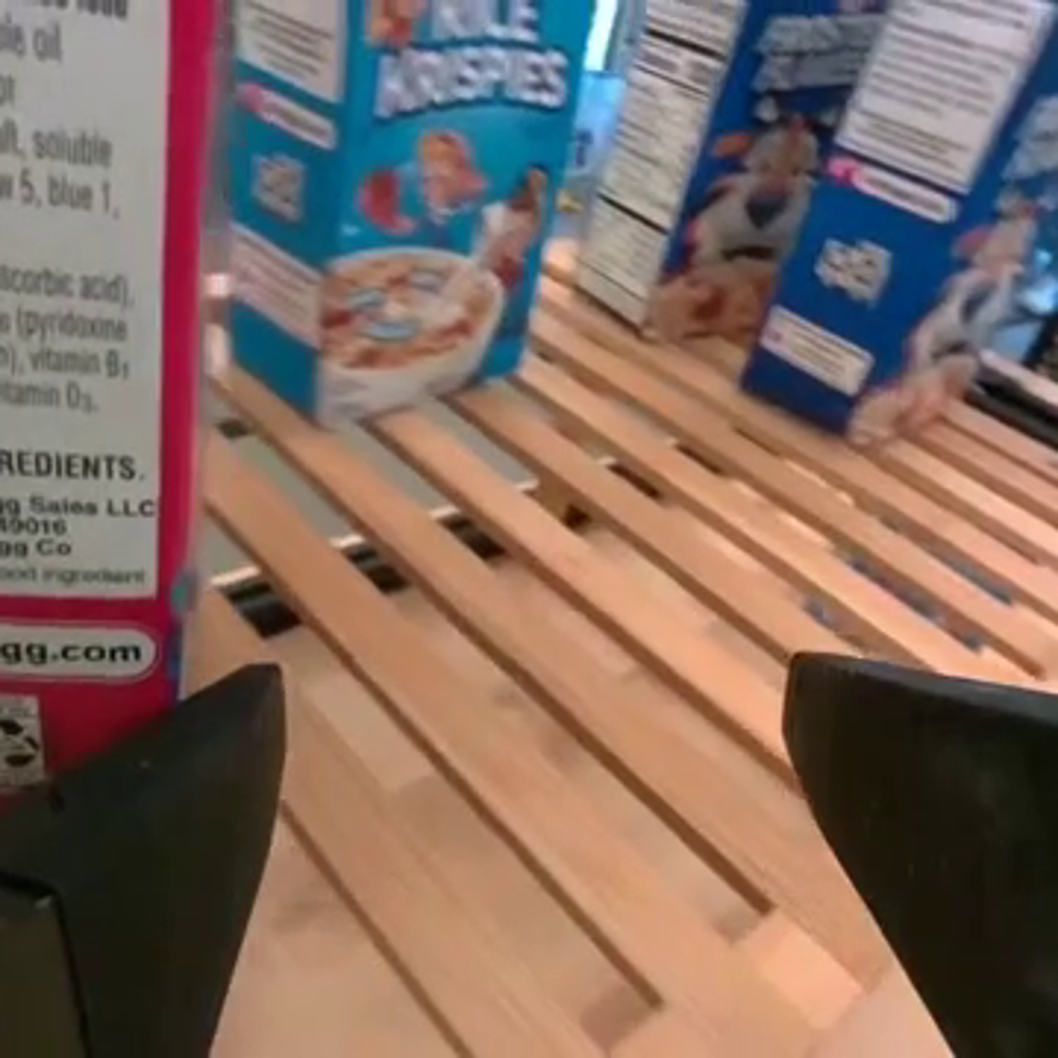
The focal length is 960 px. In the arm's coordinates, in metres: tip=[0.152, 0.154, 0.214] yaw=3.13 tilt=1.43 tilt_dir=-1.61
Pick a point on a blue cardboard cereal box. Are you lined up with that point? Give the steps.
Blue cardboard cereal box: at (745, 69)
Spot straight below the gripper: (452, 963)
Offset right in the picture ≈ 0.063 m
Offset up in the picture ≈ 0.215 m
Picture right, in the arm's axes = (cos(yaw), sin(yaw)) = (cos(3.13), sin(3.13)) = (-1.000, 0.012)
Picture up, in the arm's axes = (-sin(yaw), cos(yaw)) = (-0.012, -1.000)
Move = offset right × picture right + offset up × picture up = 0.063 × (-1.000, 0.012) + 0.215 × (-0.012, -1.000) = (-0.066, -0.214) m
New position = tip + move = (0.152, 0.154) + (-0.066, -0.214) = (0.086, -0.060) m
Length of the move = √((-0.066)² + (-0.214)²) = 0.224 m
Lined up (within 0.02 m)? 0.224 ≥ 0.02, so no
